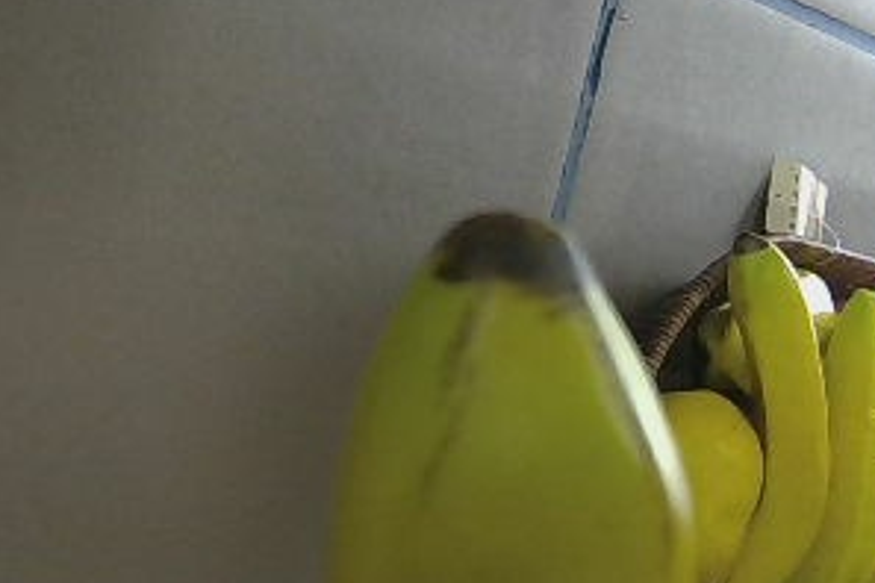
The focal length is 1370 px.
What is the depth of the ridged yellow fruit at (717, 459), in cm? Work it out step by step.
Real span ≈ 7.8 cm
Edges: (705, 390), (735, 561)
Span in the image = √((735 - 705)² + (561 - 390)²) = 174 px
Distance from the camera = focal length × real span / span in the image = 1370 × 7.8 / 174 = 61.4 cm
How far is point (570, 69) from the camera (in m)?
0.599
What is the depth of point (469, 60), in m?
0.550
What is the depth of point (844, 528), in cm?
64.0
